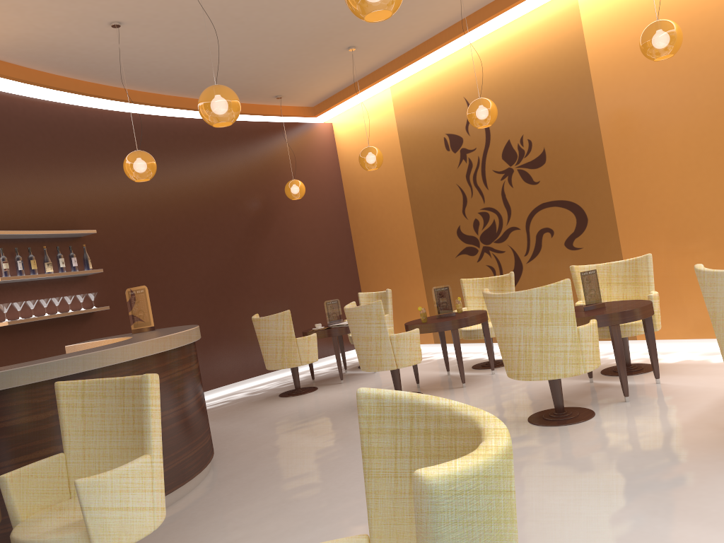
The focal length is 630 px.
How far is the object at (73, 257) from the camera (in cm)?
686.0
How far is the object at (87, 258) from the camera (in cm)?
701.7
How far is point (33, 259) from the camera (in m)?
6.36
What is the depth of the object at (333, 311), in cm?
814.1
